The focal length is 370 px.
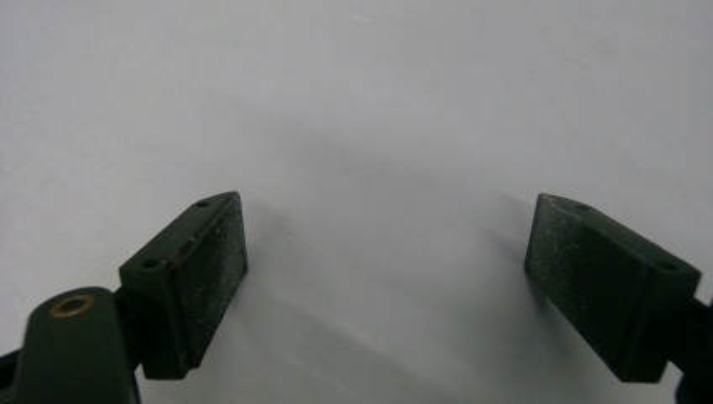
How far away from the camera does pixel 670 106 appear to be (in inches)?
5.22

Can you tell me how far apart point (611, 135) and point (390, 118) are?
7.7 cm

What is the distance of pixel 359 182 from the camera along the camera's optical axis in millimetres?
117

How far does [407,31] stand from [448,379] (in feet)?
0.411

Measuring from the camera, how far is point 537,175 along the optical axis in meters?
0.119

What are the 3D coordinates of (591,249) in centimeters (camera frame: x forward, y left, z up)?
(7.2, -4.7, -1.0)

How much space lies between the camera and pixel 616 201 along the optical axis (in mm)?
116

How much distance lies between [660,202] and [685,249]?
0.052 ft

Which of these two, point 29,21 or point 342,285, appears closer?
point 342,285

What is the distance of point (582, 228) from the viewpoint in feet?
0.244

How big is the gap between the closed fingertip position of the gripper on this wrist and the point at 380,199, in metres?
0.008

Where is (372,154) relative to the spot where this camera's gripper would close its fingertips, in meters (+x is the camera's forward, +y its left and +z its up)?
(0.008, 0.003, 0.022)

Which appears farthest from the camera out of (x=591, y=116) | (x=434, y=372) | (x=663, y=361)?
(x=591, y=116)

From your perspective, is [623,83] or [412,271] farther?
[623,83]

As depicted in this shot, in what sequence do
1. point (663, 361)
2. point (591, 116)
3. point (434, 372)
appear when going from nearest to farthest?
point (663, 361)
point (434, 372)
point (591, 116)

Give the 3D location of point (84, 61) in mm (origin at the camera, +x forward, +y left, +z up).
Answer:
(134, 100, 52)

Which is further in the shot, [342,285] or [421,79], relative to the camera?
[421,79]

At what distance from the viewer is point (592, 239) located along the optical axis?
0.236 feet

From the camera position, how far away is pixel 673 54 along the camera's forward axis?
144 millimetres

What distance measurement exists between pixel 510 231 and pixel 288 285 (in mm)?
69

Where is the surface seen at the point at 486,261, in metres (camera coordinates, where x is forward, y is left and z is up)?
(0.109, -0.039, -0.018)

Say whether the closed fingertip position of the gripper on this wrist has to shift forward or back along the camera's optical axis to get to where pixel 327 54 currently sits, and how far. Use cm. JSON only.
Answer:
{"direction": "forward", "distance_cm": 2.6}

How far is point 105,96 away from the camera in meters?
0.128

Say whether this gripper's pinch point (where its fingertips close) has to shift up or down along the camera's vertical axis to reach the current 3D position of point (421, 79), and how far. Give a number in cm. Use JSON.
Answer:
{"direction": "up", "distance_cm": 5.1}

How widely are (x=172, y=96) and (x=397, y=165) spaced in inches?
3.25

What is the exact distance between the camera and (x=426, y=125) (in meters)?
0.126

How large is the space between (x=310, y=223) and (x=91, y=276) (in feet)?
0.206
